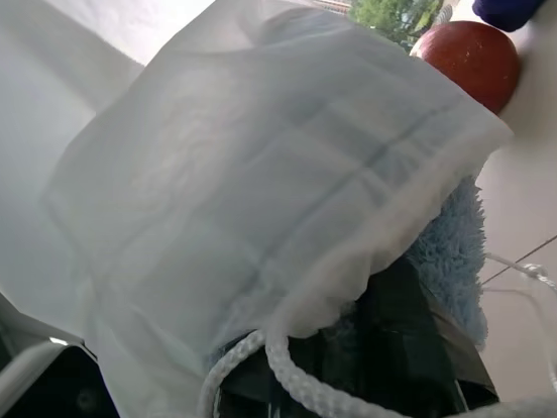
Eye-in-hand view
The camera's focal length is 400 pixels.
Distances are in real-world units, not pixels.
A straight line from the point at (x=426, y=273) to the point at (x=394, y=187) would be 1 inch long.
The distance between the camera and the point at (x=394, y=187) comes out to 3 inches.
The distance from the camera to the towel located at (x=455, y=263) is 4 inches.
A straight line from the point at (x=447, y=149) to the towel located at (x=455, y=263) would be 1 inch long.
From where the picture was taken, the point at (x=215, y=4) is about 5 inches away.
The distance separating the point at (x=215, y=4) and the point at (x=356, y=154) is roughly 4 inches.
